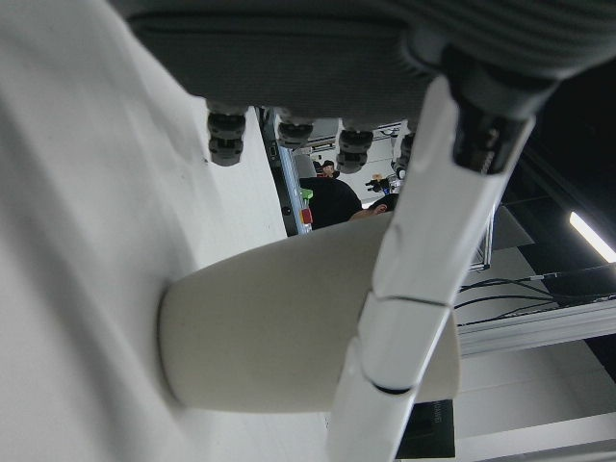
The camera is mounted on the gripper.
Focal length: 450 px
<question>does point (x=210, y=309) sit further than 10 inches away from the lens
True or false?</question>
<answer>false</answer>
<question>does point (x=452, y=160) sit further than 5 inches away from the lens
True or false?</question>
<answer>false</answer>
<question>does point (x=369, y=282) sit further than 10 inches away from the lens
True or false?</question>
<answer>false</answer>
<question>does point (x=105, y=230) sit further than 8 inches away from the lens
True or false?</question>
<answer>false</answer>
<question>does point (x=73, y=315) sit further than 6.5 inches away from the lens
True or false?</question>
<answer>false</answer>
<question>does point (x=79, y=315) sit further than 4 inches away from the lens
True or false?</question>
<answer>true</answer>
